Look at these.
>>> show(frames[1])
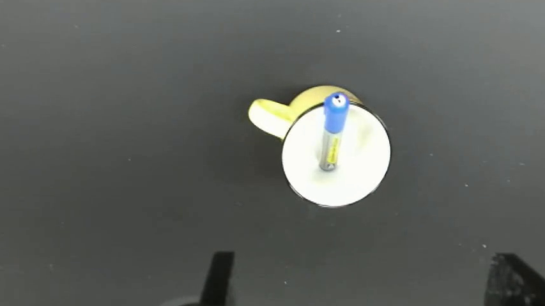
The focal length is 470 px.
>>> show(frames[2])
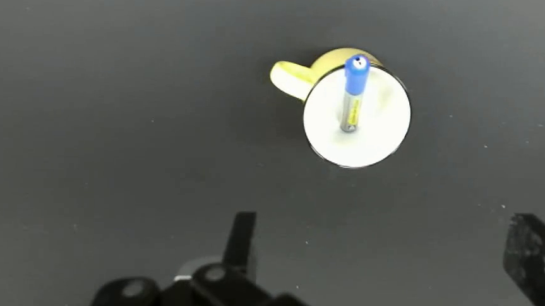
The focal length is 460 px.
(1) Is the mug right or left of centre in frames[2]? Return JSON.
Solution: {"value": "right"}
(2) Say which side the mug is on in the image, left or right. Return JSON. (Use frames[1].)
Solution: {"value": "right"}
